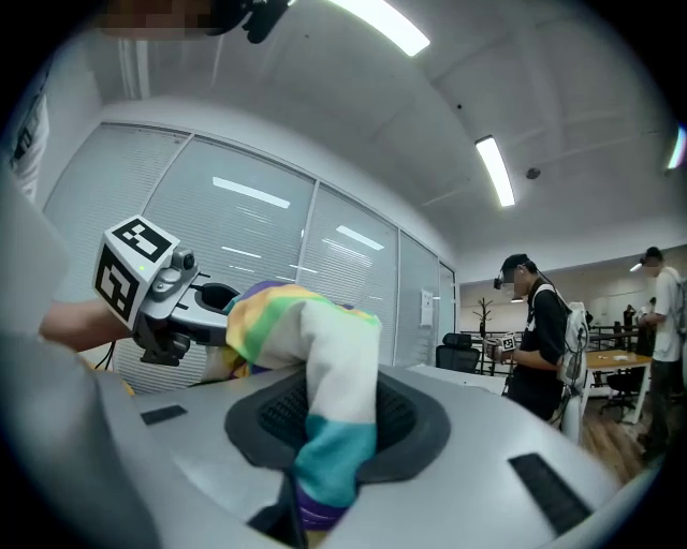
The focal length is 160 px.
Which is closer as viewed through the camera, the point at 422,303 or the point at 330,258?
the point at 330,258

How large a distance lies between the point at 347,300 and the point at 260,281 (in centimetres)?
65.8

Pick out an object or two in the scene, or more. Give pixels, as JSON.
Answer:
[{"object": "clothing", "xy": [327, 398]}]

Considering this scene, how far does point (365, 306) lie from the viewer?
4.518ft

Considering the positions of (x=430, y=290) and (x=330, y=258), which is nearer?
(x=330, y=258)

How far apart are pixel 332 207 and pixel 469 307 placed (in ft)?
12.491

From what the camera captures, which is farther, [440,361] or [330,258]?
[440,361]

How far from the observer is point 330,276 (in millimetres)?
1211

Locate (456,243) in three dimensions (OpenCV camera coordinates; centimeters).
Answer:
(244.6, -77.6, 304.8)

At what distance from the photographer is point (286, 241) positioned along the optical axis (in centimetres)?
104.4

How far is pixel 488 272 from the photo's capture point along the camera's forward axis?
2464 millimetres

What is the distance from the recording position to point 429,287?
2105 mm

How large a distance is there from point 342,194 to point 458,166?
207.6 cm

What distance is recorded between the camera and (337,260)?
126.9 cm

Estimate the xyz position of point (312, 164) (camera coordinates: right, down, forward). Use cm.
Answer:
(-26.8, -101.8, 124.4)

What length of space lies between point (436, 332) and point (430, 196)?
2353 mm

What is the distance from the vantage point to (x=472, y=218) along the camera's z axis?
278.4 cm

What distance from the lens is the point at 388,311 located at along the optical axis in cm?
153.6
